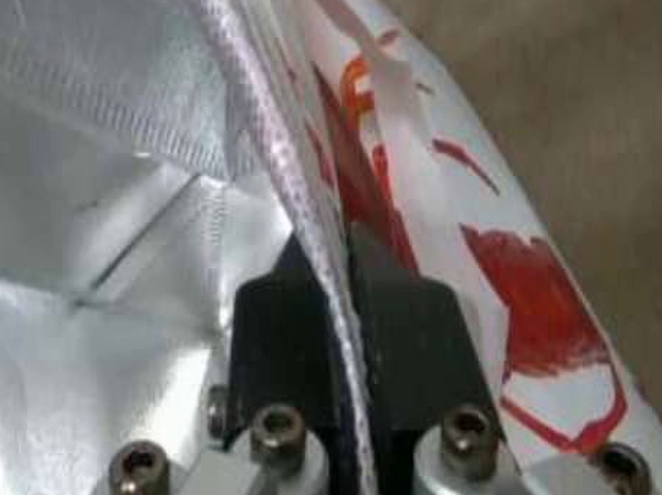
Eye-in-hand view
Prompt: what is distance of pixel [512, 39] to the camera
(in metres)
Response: 1.180m

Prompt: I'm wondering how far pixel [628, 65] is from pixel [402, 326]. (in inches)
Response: 42.3in

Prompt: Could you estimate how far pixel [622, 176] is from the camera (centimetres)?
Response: 96.7cm

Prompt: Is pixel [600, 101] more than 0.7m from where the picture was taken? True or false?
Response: true

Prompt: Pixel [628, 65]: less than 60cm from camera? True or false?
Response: false

